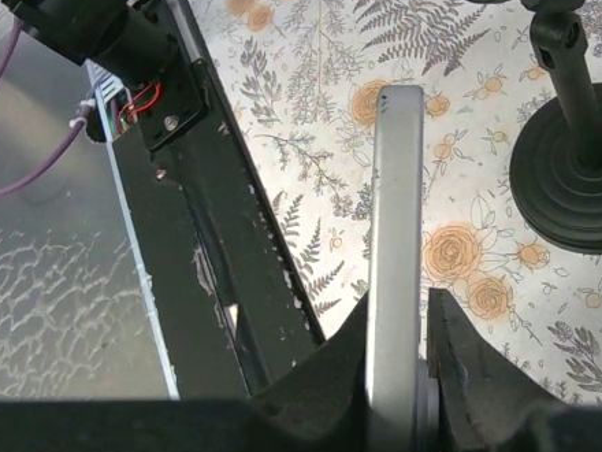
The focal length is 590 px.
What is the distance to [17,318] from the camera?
0.62 m

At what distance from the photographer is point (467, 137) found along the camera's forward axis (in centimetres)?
41.0

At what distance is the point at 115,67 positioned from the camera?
592 mm

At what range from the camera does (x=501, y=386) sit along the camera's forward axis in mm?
80

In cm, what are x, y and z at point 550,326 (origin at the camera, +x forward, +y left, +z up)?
(33.6, -15.0, -6.1)

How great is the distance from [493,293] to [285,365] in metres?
0.16

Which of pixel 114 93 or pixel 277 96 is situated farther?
pixel 114 93

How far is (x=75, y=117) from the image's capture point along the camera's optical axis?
68.5 centimetres

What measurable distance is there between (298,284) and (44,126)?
16.05 inches

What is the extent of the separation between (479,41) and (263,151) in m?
0.20

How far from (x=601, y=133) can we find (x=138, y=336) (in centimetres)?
39.2

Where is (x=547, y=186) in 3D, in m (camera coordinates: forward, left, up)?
(0.349, -0.154, 0.024)

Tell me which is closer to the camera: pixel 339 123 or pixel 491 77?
pixel 491 77

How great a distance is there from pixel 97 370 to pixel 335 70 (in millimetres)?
321

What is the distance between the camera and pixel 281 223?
1.571 feet

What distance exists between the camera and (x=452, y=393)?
80 millimetres

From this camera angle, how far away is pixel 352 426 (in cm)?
7.5

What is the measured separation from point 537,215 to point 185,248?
11.70 inches

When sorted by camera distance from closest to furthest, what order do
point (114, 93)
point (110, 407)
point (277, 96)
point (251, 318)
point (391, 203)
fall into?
point (110, 407), point (391, 203), point (251, 318), point (277, 96), point (114, 93)

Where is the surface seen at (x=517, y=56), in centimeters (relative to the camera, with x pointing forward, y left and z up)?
(40.8, -15.7, 12.3)

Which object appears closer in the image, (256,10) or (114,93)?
(256,10)

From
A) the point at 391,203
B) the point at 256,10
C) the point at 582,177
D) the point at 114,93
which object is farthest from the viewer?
the point at 114,93

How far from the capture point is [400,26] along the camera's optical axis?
479 millimetres
